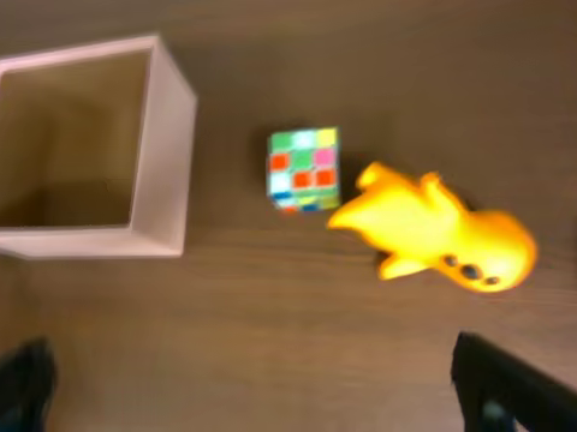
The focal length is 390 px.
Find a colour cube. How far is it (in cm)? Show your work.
Position in the image: (303, 190)
Edges: (302, 130), (304, 210)
Size in pixels = sqrt((304 - 302)**2 + (210 - 130)**2) = 80 px
Real size ~ 7.4 cm
Distance from the camera = focal length * real size / size in pixels = 390 * 7.4 / 80 = 36.1 cm
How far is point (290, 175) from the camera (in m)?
0.339
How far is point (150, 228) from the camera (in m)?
0.337
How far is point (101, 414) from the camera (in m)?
0.374
